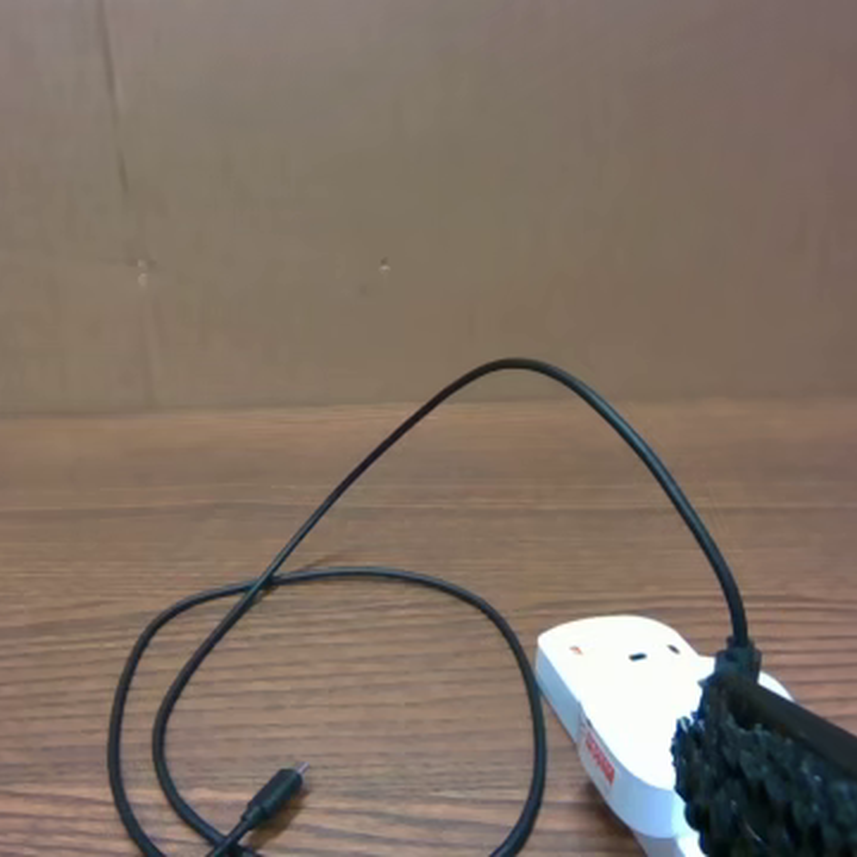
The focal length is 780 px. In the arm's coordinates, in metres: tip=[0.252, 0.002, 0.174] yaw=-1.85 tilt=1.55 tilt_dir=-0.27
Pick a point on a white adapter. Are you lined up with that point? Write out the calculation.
White adapter: pixel (622, 670)
Where the gripper would land, going straight down: below the image
Gap right in the image ≈ 0.114 m
Gap up in the image ≈ 0.173 m
Image right, in the arm's axes = (cos(yaw), sin(yaw)) = (cos(-1.85), sin(-1.85)) = (-0.276, -0.961)
Image up, in the arm's axes = (-sin(yaw), cos(yaw)) = (0.961, -0.276)
Move = gap right * image right + gap up * image up = 0.114 * (-0.276, -0.961) + 0.173 * (0.961, -0.276) = (0.135, -0.157) m
Goal = tip + move = (0.252, 0.002) + (0.135, -0.157) = (0.387, -0.155) m
Length of the move = sqrt(0.135^2 + (-0.157)^2) = 0.207 m
Lined up (within 0.02 m)? 0.207 >= 0.02, so no
